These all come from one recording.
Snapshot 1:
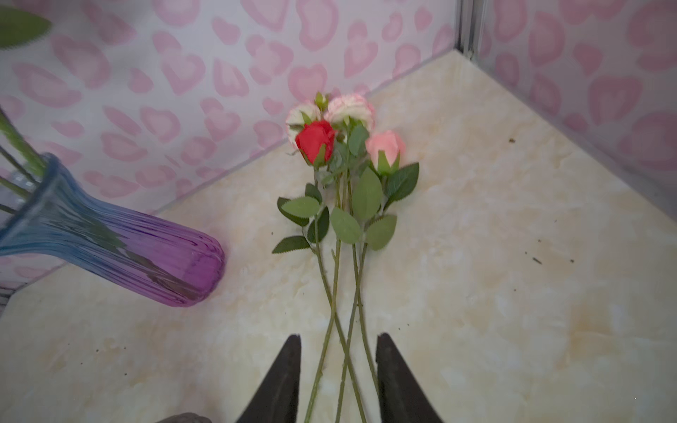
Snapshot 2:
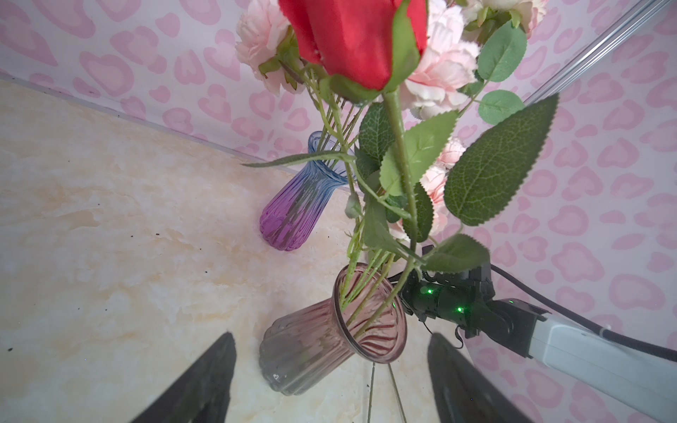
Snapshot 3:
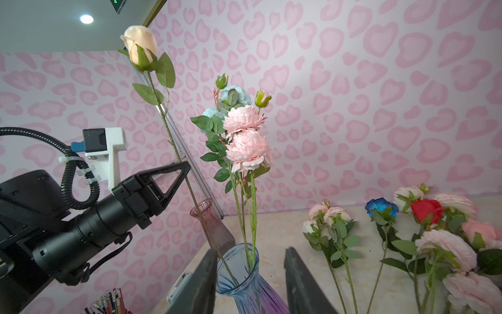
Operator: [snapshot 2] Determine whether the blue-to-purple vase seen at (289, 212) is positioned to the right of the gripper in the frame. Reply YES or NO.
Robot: NO
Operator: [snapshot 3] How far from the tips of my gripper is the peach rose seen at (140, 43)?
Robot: about 257 mm
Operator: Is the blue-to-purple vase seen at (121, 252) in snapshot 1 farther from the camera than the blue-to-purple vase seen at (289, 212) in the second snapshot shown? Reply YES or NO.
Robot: NO
